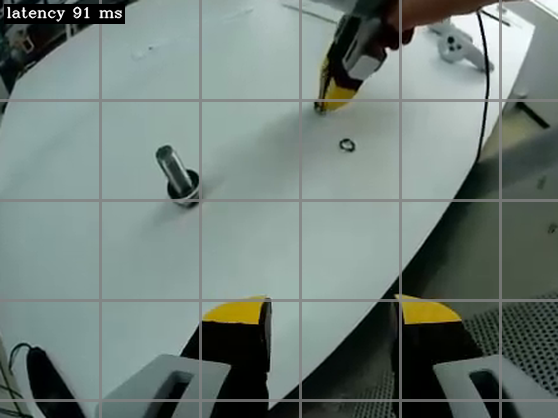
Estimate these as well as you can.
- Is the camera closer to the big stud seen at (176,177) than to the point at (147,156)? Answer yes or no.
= Yes
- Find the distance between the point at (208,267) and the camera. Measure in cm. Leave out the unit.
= 23.5
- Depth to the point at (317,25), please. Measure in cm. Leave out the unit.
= 45.6
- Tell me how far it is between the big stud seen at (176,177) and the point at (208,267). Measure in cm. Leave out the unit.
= 8.5
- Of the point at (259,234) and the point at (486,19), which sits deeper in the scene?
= point at (486,19)
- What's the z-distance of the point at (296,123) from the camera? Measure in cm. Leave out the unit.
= 31.2
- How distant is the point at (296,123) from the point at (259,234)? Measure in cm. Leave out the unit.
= 14.7
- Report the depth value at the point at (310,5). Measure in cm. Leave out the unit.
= 51.8
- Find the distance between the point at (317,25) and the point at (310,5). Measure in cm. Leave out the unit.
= 13.6
